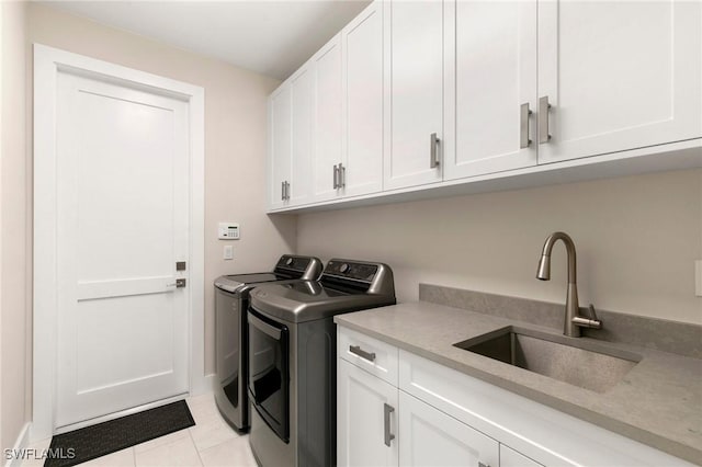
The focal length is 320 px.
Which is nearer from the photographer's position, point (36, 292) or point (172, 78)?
point (36, 292)

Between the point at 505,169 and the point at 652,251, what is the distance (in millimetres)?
556

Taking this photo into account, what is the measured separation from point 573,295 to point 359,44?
1.54 meters

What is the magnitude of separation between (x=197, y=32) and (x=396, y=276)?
2.12 m

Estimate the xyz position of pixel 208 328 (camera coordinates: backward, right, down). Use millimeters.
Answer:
(-2504, -1114, 744)

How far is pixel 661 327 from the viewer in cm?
104

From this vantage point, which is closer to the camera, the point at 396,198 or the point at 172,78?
the point at 396,198

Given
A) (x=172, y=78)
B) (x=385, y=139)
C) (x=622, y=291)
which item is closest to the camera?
(x=622, y=291)

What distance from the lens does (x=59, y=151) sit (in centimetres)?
201

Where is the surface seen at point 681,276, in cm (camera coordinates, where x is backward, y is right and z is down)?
(-102, 105, 14)

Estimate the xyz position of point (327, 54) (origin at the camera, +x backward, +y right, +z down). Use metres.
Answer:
(-1.94, -0.14, -1.09)

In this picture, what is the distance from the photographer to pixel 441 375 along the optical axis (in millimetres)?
991

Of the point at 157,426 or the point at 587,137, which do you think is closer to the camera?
the point at 587,137

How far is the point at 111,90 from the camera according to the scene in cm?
219

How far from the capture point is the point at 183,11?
196 cm

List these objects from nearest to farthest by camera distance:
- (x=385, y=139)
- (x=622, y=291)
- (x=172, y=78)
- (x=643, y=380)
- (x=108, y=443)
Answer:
(x=643, y=380) < (x=622, y=291) < (x=385, y=139) < (x=108, y=443) < (x=172, y=78)

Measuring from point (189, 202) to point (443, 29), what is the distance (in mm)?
2077

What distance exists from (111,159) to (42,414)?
1.63 metres

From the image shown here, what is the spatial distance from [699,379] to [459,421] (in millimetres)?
618

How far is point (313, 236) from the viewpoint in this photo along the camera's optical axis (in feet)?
8.96

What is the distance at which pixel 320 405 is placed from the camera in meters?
1.45

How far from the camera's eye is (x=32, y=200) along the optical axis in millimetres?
1899

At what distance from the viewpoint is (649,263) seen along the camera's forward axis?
1075 mm
